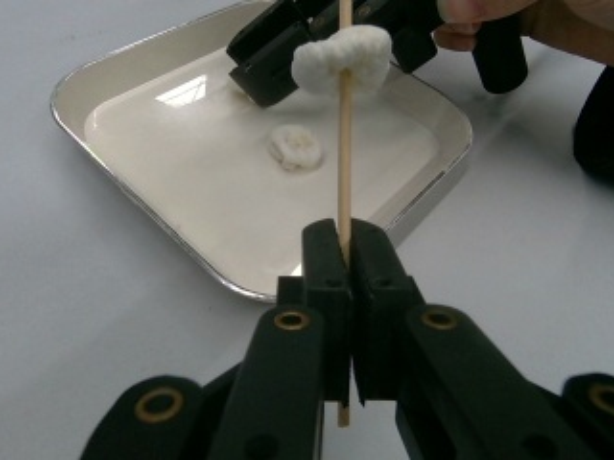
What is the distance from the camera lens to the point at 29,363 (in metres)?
0.13

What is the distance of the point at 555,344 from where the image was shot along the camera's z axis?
0.16m

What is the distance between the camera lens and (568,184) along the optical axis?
216 mm

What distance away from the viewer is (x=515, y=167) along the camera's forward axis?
0.22 metres

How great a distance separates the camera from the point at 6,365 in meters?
0.13

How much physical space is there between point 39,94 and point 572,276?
258 mm

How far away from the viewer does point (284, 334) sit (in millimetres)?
66

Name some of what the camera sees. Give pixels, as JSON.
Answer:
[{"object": "thin wooden skewer", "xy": [346, 173]}]

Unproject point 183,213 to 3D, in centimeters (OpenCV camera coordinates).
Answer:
(-5.0, -0.7, 16.8)

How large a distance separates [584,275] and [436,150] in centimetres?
8.6

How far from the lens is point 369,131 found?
212mm

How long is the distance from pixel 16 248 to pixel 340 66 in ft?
0.44

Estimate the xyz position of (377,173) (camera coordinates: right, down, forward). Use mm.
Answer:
(33, -27, 196)

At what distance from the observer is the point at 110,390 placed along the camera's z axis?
12.9 cm

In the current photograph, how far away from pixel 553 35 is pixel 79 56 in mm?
243

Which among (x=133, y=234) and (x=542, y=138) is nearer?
(x=133, y=234)

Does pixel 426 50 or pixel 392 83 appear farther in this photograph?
pixel 392 83

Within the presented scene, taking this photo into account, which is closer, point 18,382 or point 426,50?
point 18,382
